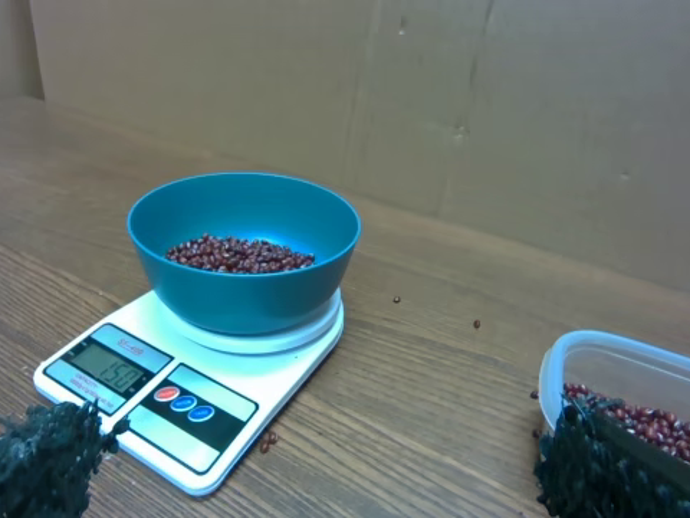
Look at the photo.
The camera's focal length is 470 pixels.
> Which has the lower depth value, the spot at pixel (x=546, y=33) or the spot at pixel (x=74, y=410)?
spot at pixel (x=74, y=410)
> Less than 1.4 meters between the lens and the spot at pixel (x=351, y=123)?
Yep
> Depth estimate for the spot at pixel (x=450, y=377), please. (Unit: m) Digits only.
0.374
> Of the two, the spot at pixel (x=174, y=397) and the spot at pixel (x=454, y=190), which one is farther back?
spot at pixel (x=454, y=190)
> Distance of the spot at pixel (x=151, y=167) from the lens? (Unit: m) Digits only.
0.675
